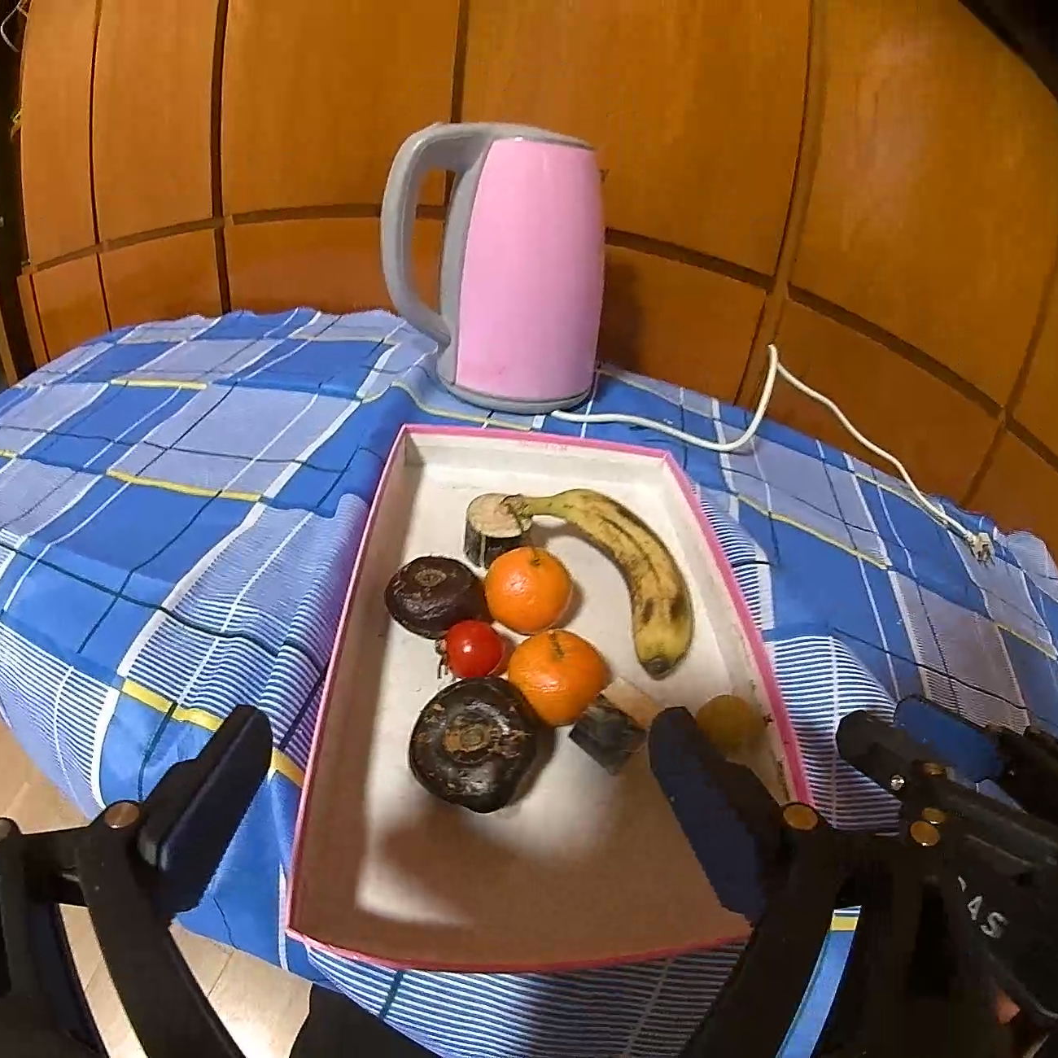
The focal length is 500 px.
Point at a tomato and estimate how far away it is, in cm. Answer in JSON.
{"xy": [469, 648], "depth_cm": 20.1}
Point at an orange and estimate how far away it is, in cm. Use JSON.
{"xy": [528, 585], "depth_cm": 21.6}
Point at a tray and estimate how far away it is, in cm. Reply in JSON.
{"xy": [587, 872], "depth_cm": 15.3}
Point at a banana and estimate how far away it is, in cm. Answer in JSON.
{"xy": [659, 596], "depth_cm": 22.0}
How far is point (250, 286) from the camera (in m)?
0.62
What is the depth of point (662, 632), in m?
0.20
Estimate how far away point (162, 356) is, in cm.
52.1
